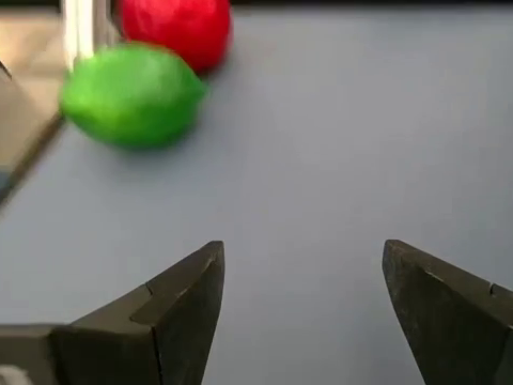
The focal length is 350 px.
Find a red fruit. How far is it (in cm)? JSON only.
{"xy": [174, 26], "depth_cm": 19.6}
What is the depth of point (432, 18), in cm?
24.0
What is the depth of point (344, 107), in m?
0.198
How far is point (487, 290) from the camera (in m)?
0.071
